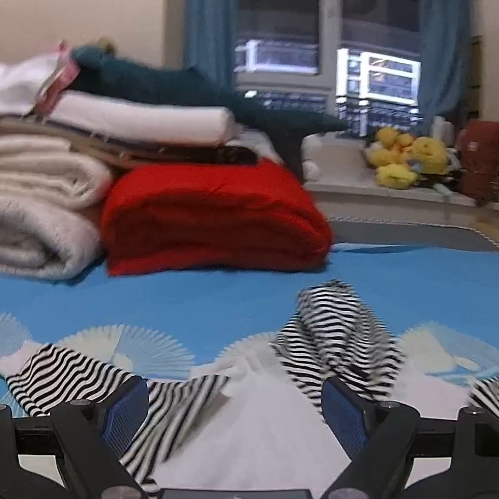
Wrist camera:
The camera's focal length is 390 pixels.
Measured end to end, the red blanket located at <177, 216> is approximately 54.1 centimetres.
Of the black-and-white striped garment located at <332, 335> and the red blanket located at <177, 216>, the one in front from the camera's view is the black-and-white striped garment.
The 3D distance between the red blanket located at <177, 216> and the black-and-white striped garment located at <332, 335> comes to 46.4 centimetres.
The breadth of the red blanket located at <177, 216> is about 24.9 centimetres.
